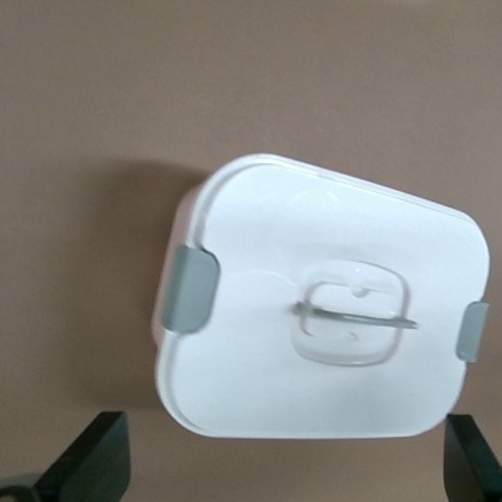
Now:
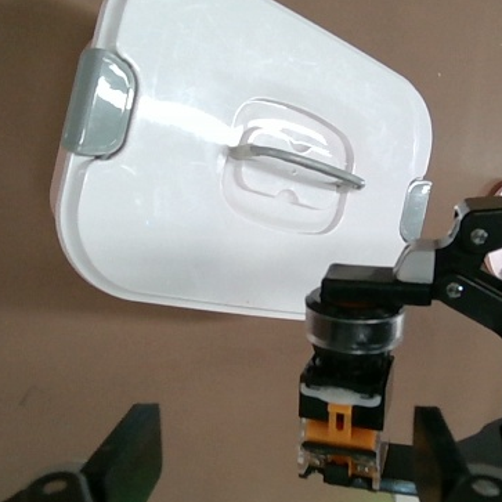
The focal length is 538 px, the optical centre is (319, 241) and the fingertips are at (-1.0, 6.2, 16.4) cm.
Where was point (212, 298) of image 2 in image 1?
[280, 428]
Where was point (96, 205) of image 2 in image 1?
[186, 366]
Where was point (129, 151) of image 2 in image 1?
[212, 322]
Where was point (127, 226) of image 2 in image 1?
[210, 380]
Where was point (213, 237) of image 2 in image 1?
[282, 379]
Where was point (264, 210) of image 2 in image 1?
[327, 351]
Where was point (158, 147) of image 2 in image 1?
[236, 315]
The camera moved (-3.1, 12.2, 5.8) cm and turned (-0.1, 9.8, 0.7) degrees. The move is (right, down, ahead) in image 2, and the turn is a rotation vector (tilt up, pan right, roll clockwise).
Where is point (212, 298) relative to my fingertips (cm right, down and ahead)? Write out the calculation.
Match in image 1: (280, 428)
Lens distortion: small
Corrected for the turn = (280, 428) rotated by (0.1, -9.8, -0.7) degrees = (188, 433)
Parallax in y = 433 - 298 = 135 px
Pixels from centre = 433 - 241 = 192 px
Depth = (focal length * move down - pixels from centre * move ahead) / parallax = (538 * 12.2 - 192 * 5.8) / 135 = (6563.6 - 1113.6) / 135 = 5450 / 135 = 40.4 cm
Right of the camera = (x - centre x) * depth / focal length = (212 - 319) * 40.4 / 538 = -8.0 cm
Down from the camera = (y - centre y) * depth / focal length = (298 - 241) * 40.4 / 538 = 4.3 cm
From the fingertips = (right, down, depth) - fingertips = (-8.0, 4.3, 40.4) - (-1.0, 6.2, 16.4) = (-7.0, -1.9, 24.0) cm
Would the fingertips close on that exact spot? no
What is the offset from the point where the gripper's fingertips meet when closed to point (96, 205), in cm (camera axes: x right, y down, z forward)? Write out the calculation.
Match in image 1: (186, 366)
Lens distortion: small
Corrected for the turn = (186, 366) rotated by (0.1, -9.8, -0.7) degrees = (85, 375)
Parallax in y = 375 - 205 = 170 px
Pixels from centre = 375 - 241 = 134 px
Depth = (focal length * move down - pixels from centre * move ahead) / parallax = (538 * 12.2 - 134 * 5.8) / 170 = (6563.6 - 777.2) / 170 = 5786.4 / 170 = 34.0 cm
Right of the camera = (x - centre x) * depth / focal length = (96 - 319) * 34.0 / 538 = -14.1 cm
Down from the camera = (y - centre y) * depth / focal length = (205 - 241) * 34.0 / 538 = -2.3 cm
From the fingertips = (right, down, depth) - fingertips = (-14.1, -2.3, 34.0) - (-1.0, 6.2, 16.4) = (-13.1, -8.5, 17.6) cm
Would the fingertips close on that exact spot? no
